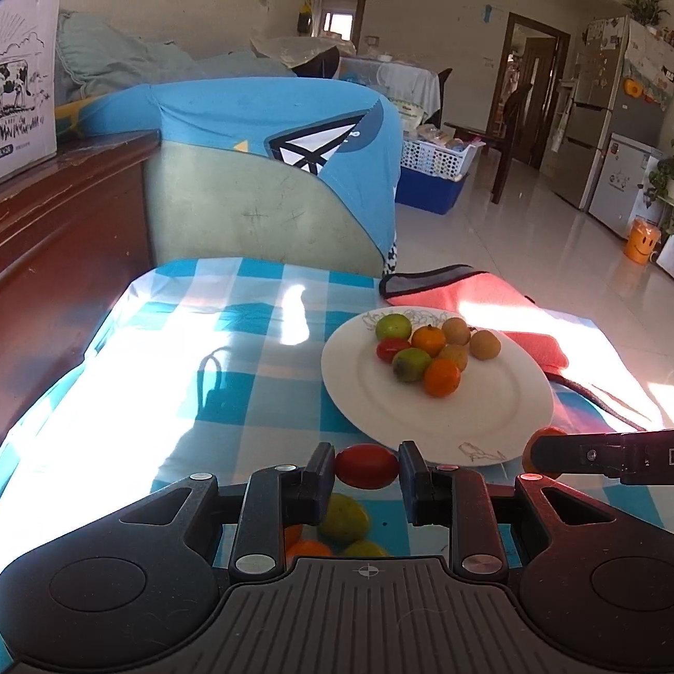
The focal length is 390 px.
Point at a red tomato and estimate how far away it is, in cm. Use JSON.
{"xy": [364, 466], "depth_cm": 13.4}
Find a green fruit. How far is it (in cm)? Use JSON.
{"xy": [347, 520], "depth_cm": 20.2}
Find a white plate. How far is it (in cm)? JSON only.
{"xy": [503, 401], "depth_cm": 31.8}
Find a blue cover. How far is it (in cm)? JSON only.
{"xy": [336, 129], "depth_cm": 37.1}
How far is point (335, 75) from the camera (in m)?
1.75
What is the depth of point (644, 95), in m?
1.91
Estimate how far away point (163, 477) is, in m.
0.22
